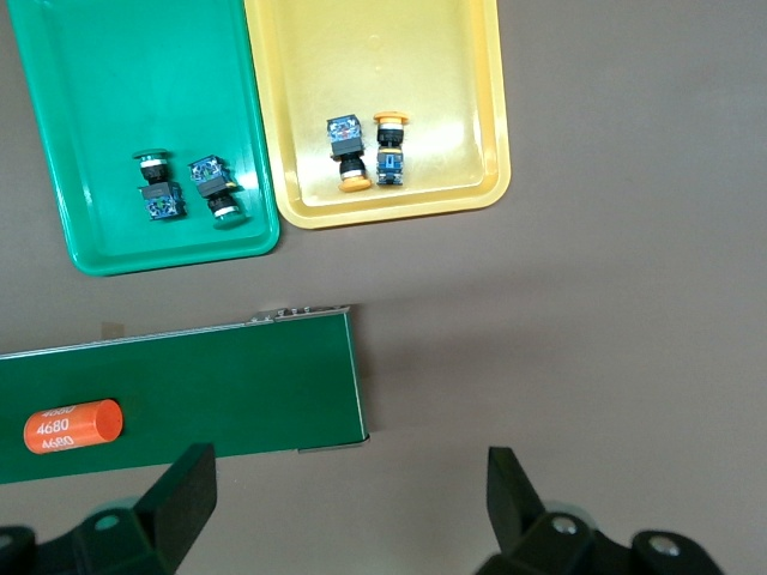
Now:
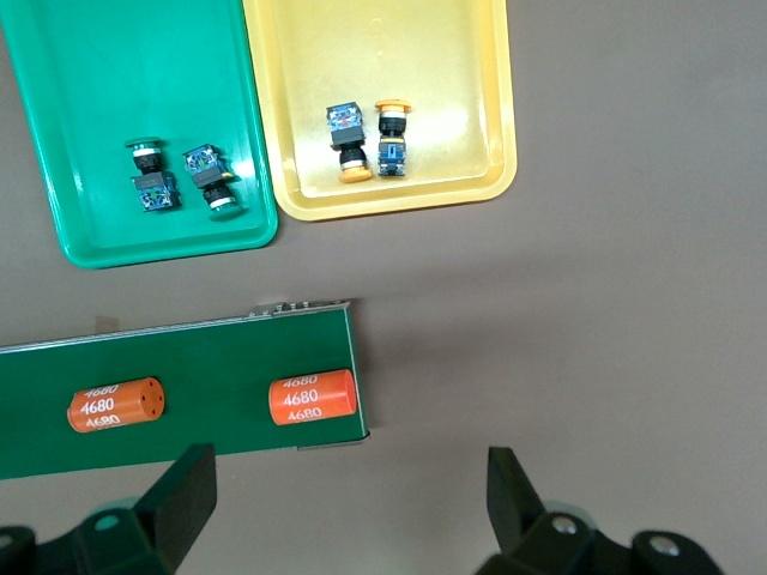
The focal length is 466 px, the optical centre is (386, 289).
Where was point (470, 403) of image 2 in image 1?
[468, 406]
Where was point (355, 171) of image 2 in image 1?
[354, 181]
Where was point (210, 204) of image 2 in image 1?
[214, 213]
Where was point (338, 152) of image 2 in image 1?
[338, 163]
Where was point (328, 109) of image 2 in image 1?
[329, 121]
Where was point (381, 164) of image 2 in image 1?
[380, 174]
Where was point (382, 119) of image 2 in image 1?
[381, 130]
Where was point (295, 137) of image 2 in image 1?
[296, 148]
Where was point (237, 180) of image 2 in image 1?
[241, 190]
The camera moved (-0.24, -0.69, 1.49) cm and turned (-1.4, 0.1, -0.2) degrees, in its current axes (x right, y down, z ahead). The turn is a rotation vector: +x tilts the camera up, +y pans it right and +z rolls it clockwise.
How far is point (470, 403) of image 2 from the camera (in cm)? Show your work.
Same point in image 1: (468, 406)
Lens distortion: small
Corrected for the turn = (468, 406) rotated by (1.4, -0.1, 0.2) degrees = (466, 394)
Disparity in y = 394 − 403 = -9 px, too small to triangulate
Estimated depth ≈ 57.6 cm
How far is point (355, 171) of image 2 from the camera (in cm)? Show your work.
Same point in image 1: (354, 181)
Lens distortion: small
Corrected for the turn = (354, 181) rotated by (1.4, -0.1, 0.2) degrees = (353, 169)
Disparity in x = 353 − 355 = -2 px, too small to triangulate
Estimated depth ≈ 50.7 cm
